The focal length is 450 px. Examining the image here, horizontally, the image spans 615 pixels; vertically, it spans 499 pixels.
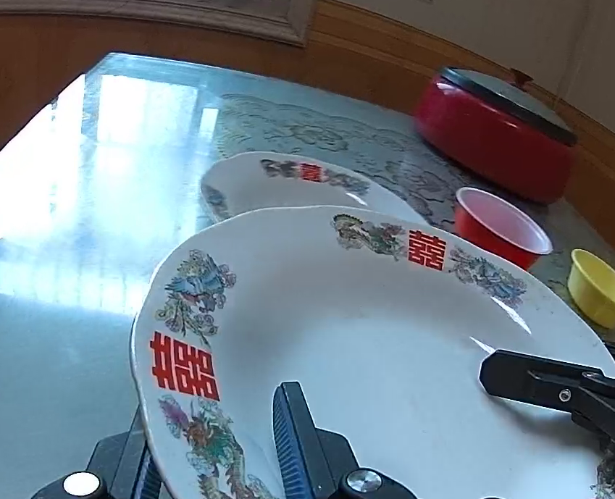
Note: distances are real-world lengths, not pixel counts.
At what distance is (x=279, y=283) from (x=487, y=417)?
0.101m

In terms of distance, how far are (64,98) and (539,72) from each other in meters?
1.774

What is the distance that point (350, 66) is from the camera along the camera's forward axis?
57.24 inches

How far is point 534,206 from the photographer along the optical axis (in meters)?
0.717

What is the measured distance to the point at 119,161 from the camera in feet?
1.292

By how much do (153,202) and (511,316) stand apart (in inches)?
11.15

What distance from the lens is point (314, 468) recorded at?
83 mm

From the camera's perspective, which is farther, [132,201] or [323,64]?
[323,64]

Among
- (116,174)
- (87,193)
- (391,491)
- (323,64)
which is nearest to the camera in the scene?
(391,491)

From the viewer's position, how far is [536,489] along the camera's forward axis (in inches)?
5.15

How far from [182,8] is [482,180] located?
1080 millimetres

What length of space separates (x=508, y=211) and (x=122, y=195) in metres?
0.403

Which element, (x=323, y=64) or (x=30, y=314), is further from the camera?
(x=323, y=64)

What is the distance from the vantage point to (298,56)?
1.401 m

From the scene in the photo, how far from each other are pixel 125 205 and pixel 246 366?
0.251 meters

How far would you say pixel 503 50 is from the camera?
1.505 metres

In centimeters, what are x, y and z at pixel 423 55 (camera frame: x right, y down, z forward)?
(44.3, -69.5, 146.9)

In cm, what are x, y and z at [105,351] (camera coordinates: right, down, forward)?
(-10.8, 5.5, 21.8)

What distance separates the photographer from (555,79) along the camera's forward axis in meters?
1.604

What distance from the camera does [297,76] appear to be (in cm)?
144.1

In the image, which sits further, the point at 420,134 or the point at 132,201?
the point at 420,134

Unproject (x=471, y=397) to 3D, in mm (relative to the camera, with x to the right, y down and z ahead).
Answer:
(69, 58, 168)

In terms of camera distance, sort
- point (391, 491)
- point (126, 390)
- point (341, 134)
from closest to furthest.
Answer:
1. point (391, 491)
2. point (126, 390)
3. point (341, 134)
